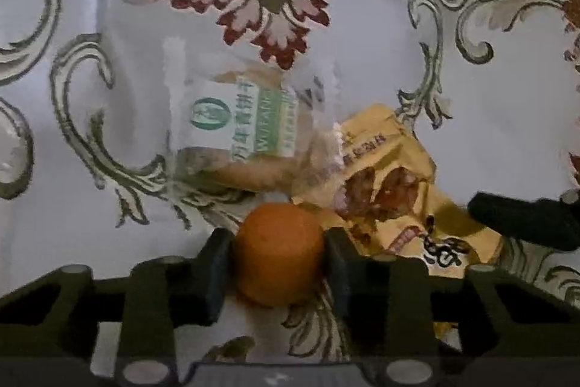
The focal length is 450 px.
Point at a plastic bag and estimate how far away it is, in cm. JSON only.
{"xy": [252, 126], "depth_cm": 16.9}
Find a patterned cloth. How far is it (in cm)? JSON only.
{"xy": [524, 31], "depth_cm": 22.9}
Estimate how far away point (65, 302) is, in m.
0.077
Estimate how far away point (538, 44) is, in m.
0.221
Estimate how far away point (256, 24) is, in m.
0.196
